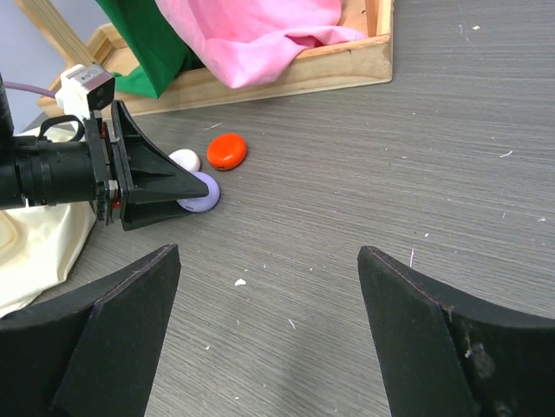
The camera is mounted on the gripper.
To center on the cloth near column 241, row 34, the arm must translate left.
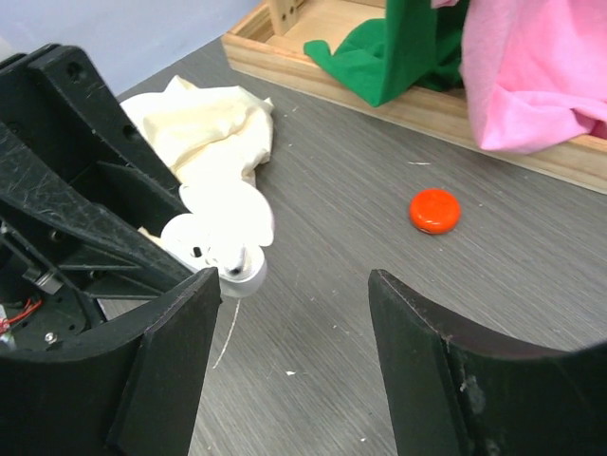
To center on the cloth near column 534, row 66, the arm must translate right.
